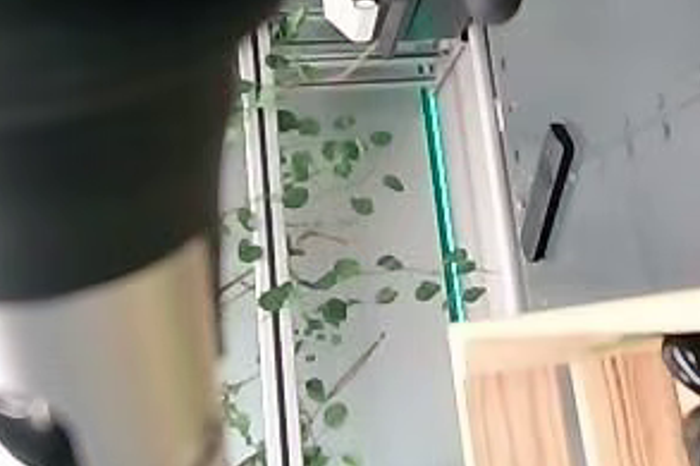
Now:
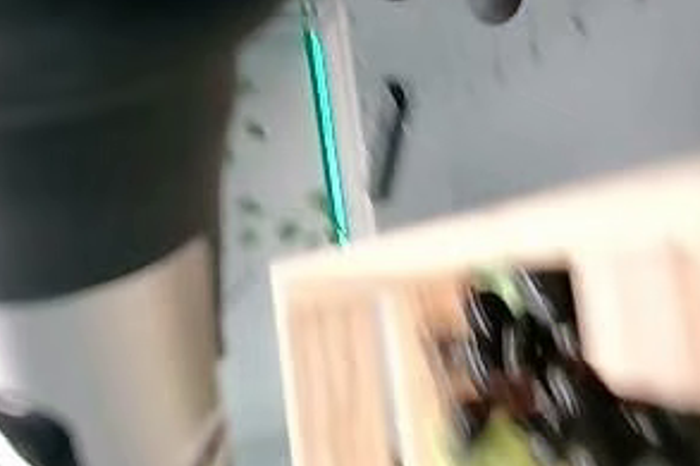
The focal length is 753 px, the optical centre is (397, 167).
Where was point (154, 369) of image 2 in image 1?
on the gripper
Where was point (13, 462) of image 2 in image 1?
on the gripper
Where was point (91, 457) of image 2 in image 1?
on the gripper
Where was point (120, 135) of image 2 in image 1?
on the gripper
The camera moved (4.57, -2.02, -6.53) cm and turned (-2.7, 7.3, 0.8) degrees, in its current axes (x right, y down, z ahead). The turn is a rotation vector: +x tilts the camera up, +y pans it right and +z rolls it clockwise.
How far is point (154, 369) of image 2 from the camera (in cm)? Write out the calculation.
In image 1: it moves with the camera, so can't triangulate
Depth by eye ≈ 7.2 cm
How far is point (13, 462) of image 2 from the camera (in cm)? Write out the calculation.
In image 1: it moves with the camera, so can't triangulate
Depth by eye ≈ 7.2 cm
